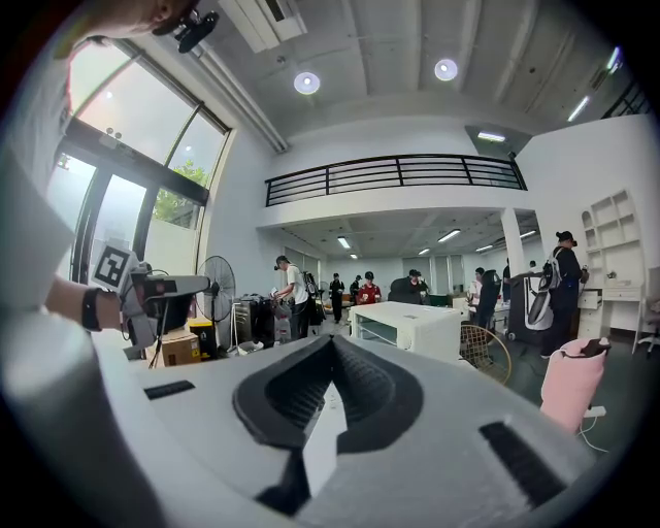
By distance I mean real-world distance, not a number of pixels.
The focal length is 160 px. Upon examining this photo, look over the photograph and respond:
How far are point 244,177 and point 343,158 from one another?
2304 mm

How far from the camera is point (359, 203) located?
2765 mm

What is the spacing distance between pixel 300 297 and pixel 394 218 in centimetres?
275.3

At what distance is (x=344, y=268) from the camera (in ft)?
22.939

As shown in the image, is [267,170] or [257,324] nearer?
[257,324]

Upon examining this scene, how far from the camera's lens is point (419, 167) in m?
2.730

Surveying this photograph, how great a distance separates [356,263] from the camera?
679.1cm

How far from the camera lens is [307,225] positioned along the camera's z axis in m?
4.086

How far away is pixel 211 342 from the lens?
175.8 cm

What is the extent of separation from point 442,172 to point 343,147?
2.299 m

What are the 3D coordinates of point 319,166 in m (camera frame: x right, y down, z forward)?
(-0.266, -2.136, 3.306)

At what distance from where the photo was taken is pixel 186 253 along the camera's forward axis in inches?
87.21

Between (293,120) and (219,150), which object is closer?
(219,150)

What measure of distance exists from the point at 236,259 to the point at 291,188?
2.031 meters

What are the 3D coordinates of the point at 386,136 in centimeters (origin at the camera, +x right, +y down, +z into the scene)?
(131.5, -288.2, 301.2)

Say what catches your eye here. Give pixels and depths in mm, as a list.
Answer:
- toaster oven (411, 327): 397 mm

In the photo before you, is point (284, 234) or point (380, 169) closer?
point (380, 169)

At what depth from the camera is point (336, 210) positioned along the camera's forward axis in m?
2.870
